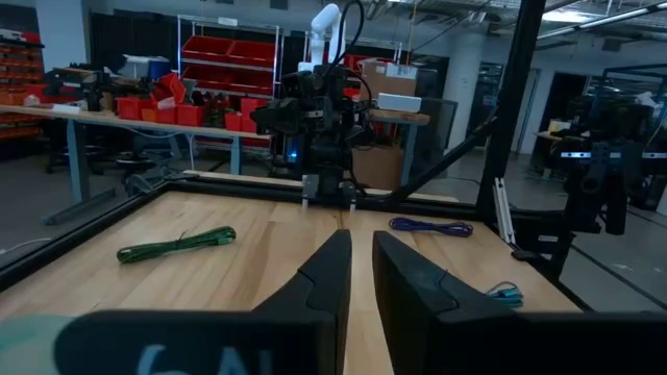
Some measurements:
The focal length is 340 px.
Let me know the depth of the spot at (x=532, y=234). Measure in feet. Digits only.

2.6

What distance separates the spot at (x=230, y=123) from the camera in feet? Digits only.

7.2

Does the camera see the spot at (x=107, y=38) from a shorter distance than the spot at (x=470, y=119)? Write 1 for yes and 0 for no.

1

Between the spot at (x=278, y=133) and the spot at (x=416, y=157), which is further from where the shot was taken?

spot at (x=416, y=157)

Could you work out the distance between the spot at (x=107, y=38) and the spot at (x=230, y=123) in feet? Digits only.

11.4

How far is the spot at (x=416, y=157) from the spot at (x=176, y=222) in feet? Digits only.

8.0

